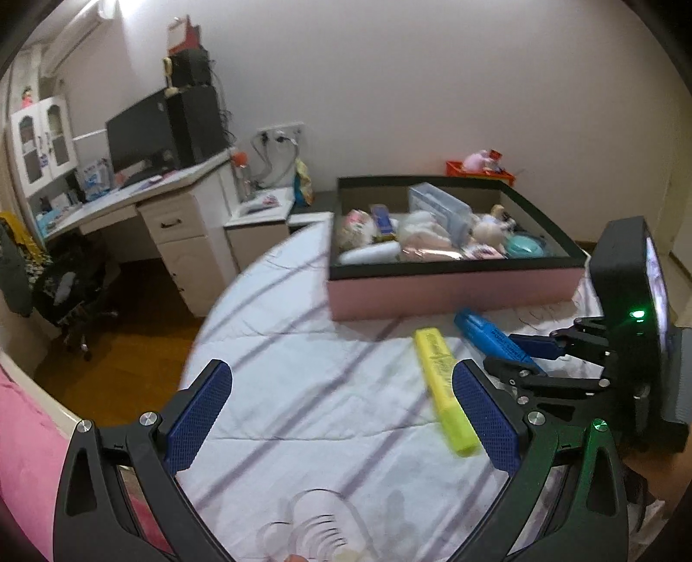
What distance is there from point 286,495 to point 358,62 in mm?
1436

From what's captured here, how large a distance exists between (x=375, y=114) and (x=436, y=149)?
366mm

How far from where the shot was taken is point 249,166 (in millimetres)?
1274

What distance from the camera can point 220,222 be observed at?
3.535 ft

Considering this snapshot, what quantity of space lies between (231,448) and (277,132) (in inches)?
53.84

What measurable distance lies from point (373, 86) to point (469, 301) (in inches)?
49.10

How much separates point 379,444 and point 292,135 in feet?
4.483

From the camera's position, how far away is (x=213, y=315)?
0.258 metres

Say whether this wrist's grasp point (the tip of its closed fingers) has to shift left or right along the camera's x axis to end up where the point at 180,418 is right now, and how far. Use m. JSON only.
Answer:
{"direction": "left", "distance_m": 0.049}

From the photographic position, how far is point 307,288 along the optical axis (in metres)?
0.275

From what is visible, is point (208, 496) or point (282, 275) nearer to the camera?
point (208, 496)

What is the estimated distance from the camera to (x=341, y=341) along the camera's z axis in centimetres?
22.0

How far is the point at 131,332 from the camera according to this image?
47.92 inches

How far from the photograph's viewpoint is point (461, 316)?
0.215 meters

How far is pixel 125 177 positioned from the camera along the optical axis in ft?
3.910

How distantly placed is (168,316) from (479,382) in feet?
5.264

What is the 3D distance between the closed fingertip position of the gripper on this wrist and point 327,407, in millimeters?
67

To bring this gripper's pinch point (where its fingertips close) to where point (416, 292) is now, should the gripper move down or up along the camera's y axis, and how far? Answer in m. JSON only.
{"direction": "up", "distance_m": 0.028}

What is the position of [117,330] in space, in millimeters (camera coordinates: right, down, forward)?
(-1401, 285, 1233)

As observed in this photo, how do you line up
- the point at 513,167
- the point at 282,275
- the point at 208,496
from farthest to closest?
the point at 513,167
the point at 282,275
the point at 208,496

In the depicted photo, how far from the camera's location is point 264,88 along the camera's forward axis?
1017mm

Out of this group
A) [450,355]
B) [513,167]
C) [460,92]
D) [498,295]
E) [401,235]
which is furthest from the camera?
[513,167]

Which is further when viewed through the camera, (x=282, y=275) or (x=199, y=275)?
(x=199, y=275)

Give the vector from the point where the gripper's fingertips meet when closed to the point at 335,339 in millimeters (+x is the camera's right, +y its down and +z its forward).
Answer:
(-3, 11, 92)

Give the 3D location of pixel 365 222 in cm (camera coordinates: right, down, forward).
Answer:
(2.8, -6.8, 28.6)

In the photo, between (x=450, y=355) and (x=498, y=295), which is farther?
(x=498, y=295)

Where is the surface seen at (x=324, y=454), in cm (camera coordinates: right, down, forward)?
(-0.9, 10.9, 14.6)
